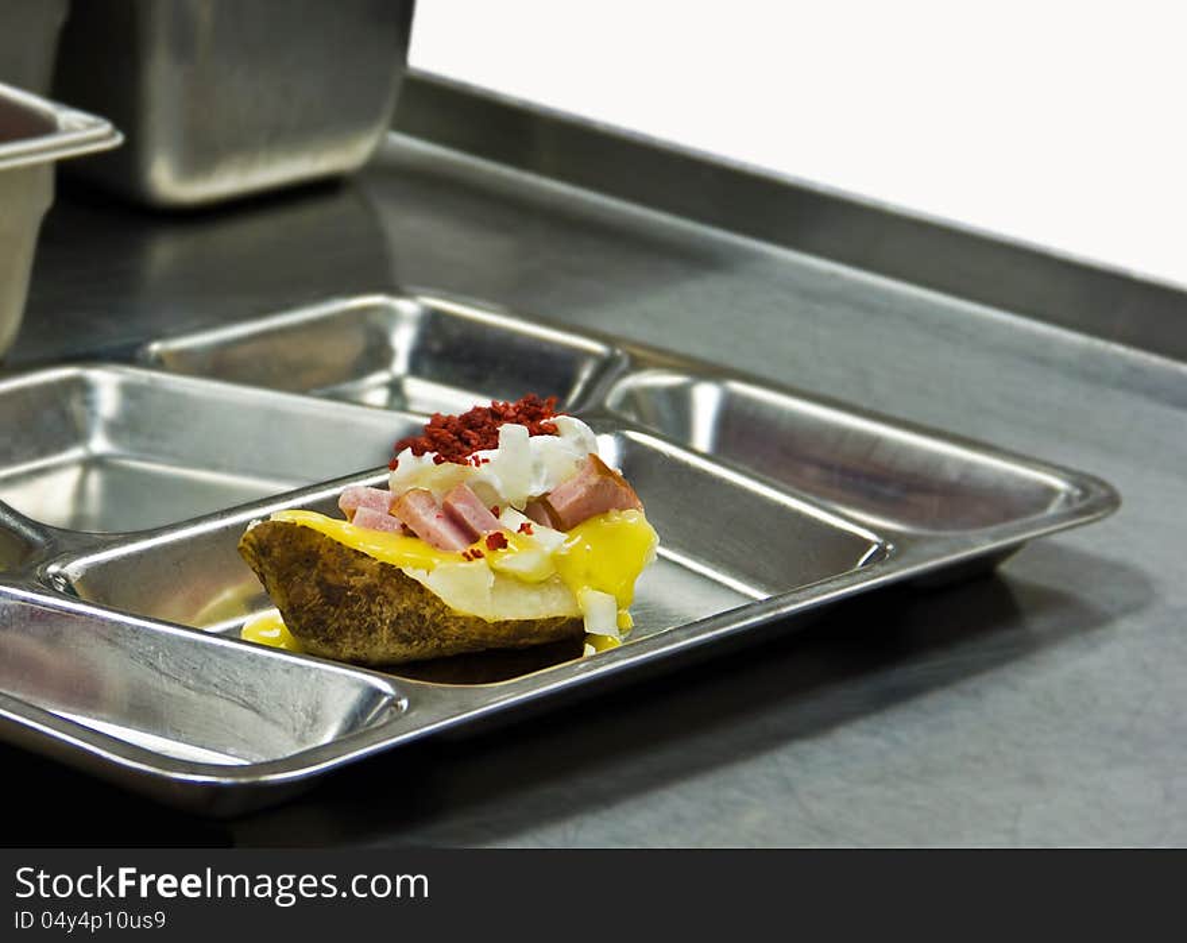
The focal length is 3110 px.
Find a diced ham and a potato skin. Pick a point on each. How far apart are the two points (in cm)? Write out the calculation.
Diced ham: at (590, 495), depth ≈ 66.3 cm
Potato skin: at (371, 605), depth ≈ 64.1 cm
Offset in the image plane ≈ 5.0 cm
Depth offset = 66.3 - 64.1 = 2.2 cm
Straight-line distance = √(offset in the image plane² + depth offset²) = √(5.0² + 2.2²) = 5.5 cm
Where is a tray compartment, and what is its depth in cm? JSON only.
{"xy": [676, 592], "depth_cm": 72.4}
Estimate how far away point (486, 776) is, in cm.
62.0
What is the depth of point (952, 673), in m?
0.680
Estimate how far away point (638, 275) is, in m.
0.972
